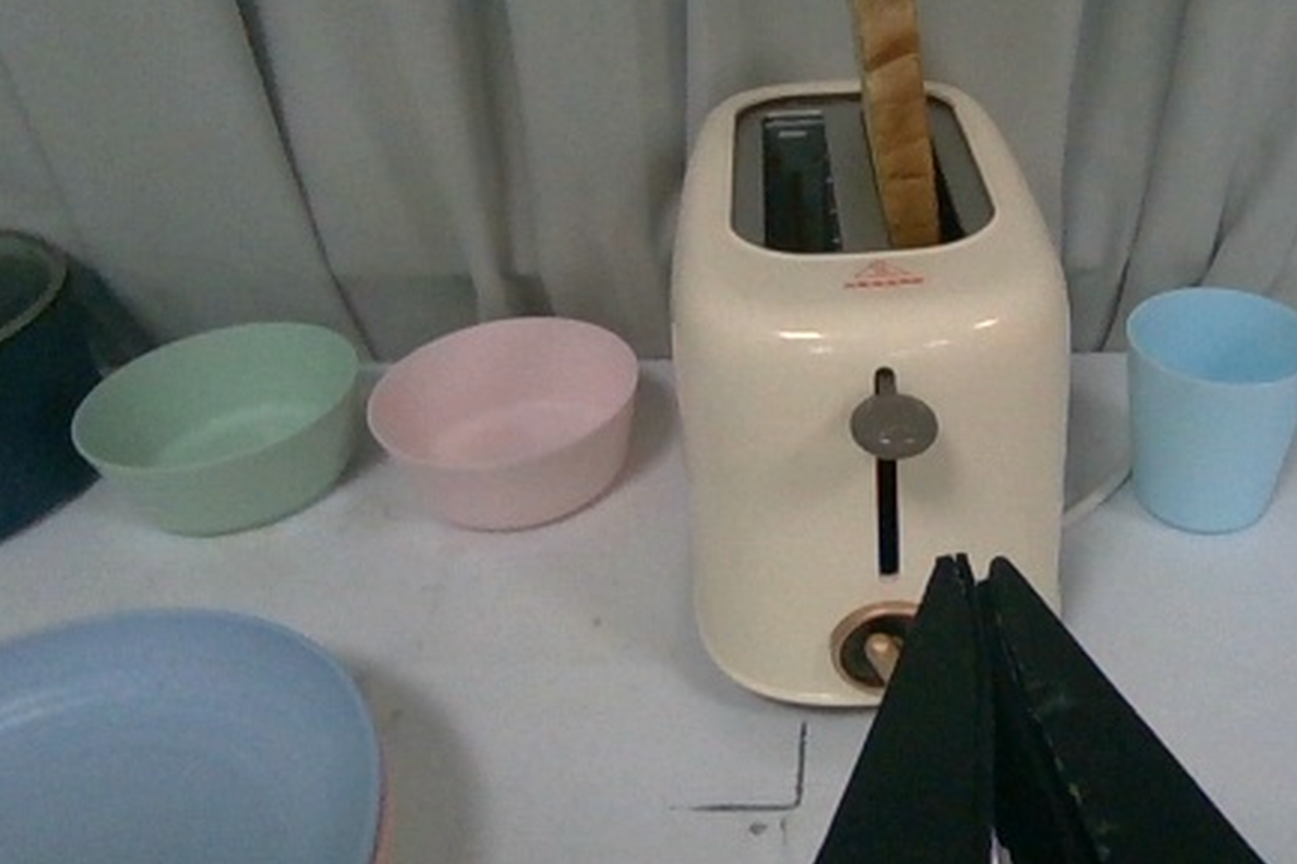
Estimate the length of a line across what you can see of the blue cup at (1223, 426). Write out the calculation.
True span ≈ 9.7 cm
Edge pixels: (1223, 291), (1223, 530)
Apparent span = 530 - 291 = 239 px
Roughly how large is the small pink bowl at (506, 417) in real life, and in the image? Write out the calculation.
True span ≈ 10.9 cm
Edge pixels: (369, 423), (629, 423)
Apparent span = 629 - 369 = 260 px
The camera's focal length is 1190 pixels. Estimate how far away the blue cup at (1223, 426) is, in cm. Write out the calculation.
Distance = focal length * true span / apparent span = 1190 * 9.7 / 239 = 48.3 cm
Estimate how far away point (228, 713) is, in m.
0.395
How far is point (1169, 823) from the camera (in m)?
0.067
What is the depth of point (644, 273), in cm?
56.2
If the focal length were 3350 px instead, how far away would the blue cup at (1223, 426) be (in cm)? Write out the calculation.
Distance = focal length * true span / apparent span = 3350 * 9.7 / 239 = 136.0 cm
